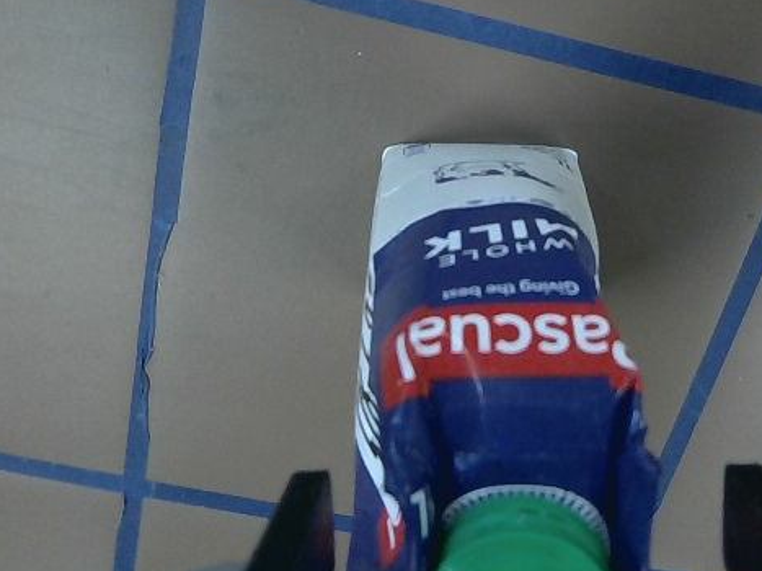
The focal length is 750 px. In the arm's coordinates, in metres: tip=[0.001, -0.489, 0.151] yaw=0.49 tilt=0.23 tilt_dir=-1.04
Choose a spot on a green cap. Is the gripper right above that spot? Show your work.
Green cap: at (521, 553)
Going straight down, the gripper lands at: (494, 243)
Gap right in the picture ~ -0.004 m
Gap up in the picture ~ 0.018 m (measured in the arm's xy plane; from this camera angle, the point appears below the landing spot)
Picture right, in the arm's axes = (cos(yaw), sin(yaw)) = (cos(0.49), sin(0.49)) = (0.882, 0.471)
Picture up, in the arm's axes = (-sin(yaw), cos(yaw)) = (-0.471, 0.882)
Move = gap right * picture right + gap up * picture up = -0.004 * (0.882, 0.471) + 0.018 * (-0.471, 0.882) = (-0.012, 0.014) m
Target = tip + move = (0.001, -0.489) + (-0.012, 0.014) = (-0.011, -0.475) m
Distance to move = sqrt((-0.012)**2 + 0.014**2) = 0.018 m
Lined up (within 0.02 m)? 0.018 < 0.02, so yes
